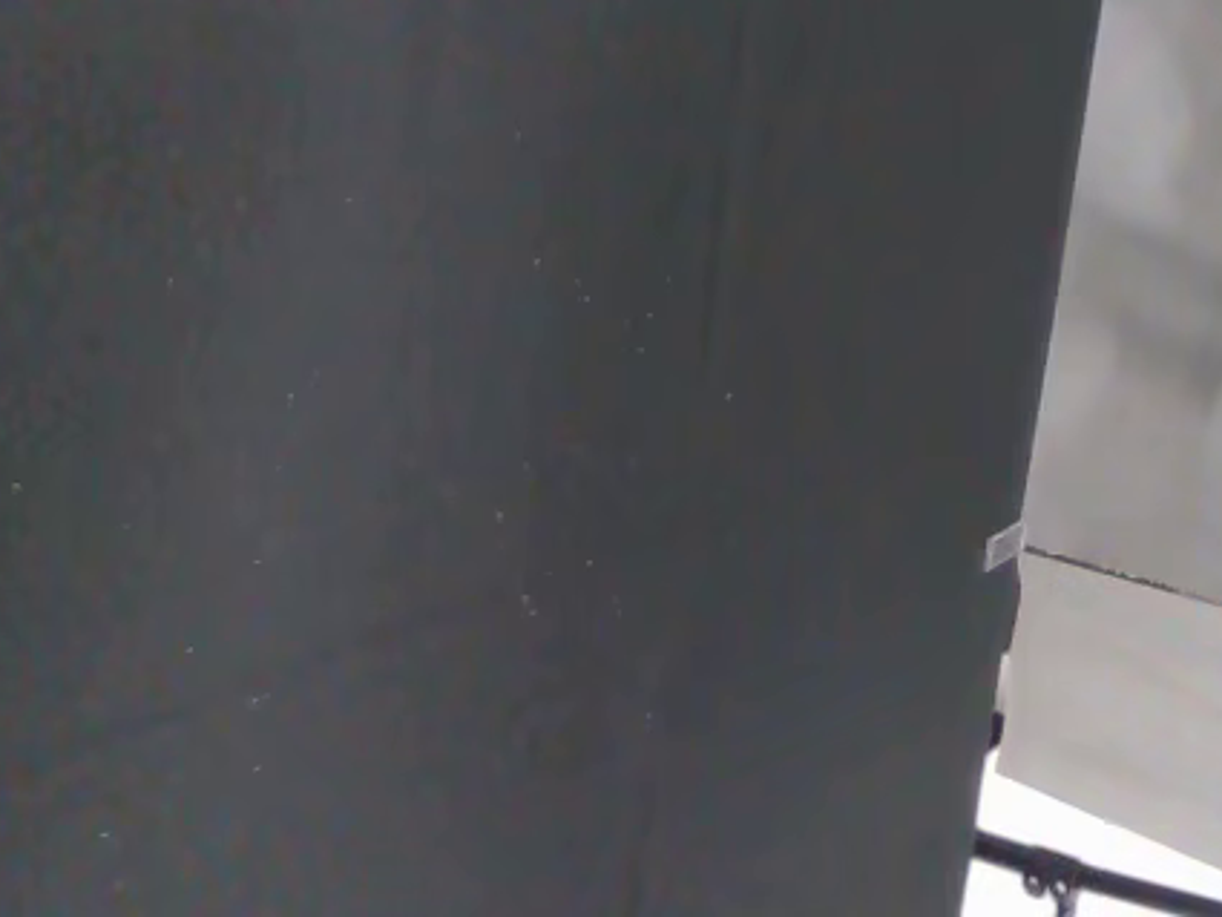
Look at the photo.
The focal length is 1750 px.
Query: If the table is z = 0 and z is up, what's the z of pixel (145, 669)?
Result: Its height is 0.000 m.
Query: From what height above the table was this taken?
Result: It's 0.328 m up.
